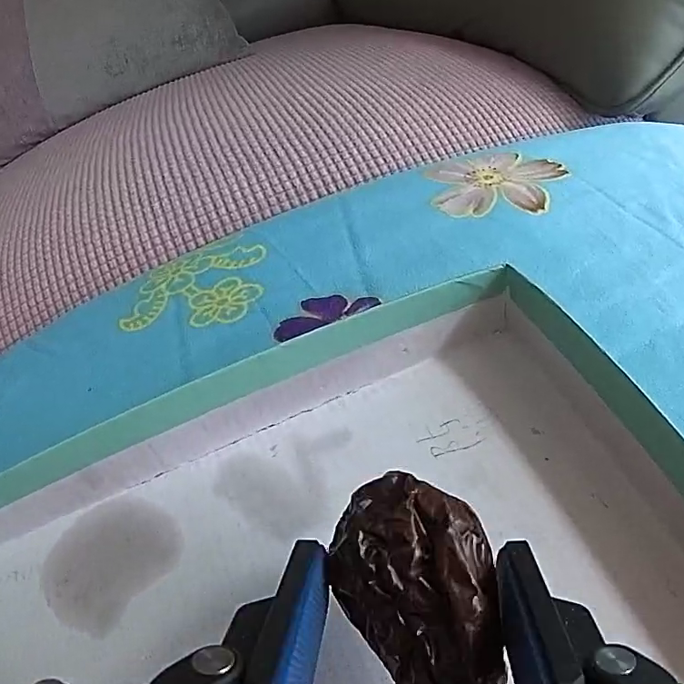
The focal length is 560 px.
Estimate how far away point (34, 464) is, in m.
0.167
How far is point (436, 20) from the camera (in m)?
0.503
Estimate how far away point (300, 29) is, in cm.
67.2
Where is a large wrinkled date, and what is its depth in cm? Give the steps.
Location: (411, 561)
Edges: (358, 630), (492, 560)
Size in pixels = √((492 - 358)² + (630 - 560)²) = 151 px
Actual size ≈ 3.1 cm
Depth = focal length · actual size / size in pixels = 560 · 3.1 / 151 = 11.5 cm
